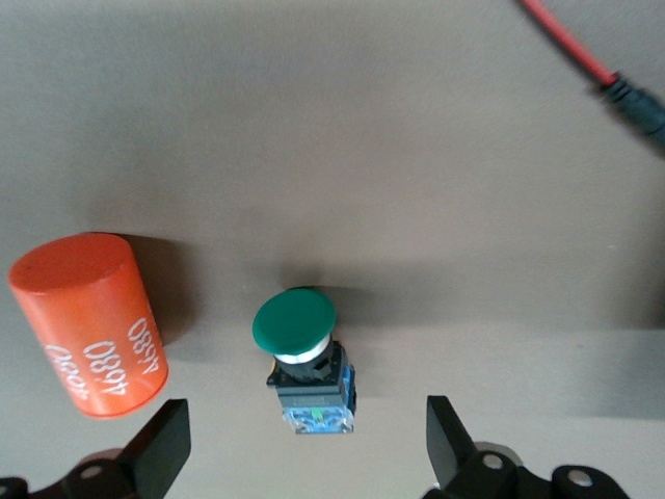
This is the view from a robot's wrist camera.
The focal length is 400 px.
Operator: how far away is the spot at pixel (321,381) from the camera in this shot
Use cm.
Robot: 19.6 cm
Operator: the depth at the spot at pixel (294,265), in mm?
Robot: 191 mm
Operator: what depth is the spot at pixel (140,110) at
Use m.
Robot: 0.154 m
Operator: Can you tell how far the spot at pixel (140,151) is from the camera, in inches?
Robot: 6.5 in
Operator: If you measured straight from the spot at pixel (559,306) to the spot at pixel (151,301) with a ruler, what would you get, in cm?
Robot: 20.5 cm
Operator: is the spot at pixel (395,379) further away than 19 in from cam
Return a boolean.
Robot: false
